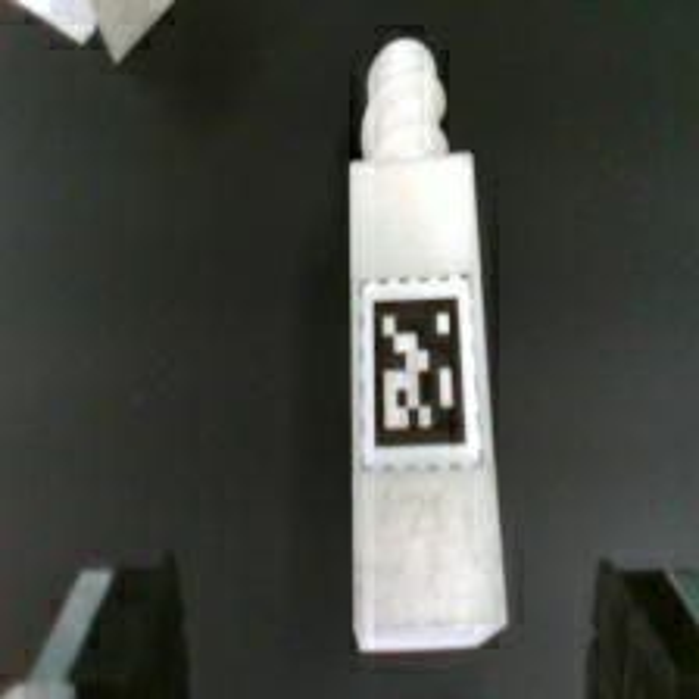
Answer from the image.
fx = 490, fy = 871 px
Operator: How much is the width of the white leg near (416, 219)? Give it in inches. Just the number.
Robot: 1.1
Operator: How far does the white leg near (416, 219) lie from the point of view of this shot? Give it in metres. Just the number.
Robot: 0.116
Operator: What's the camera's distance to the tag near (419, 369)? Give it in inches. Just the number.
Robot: 4.1
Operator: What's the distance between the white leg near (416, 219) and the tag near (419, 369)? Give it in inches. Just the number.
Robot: 0.9
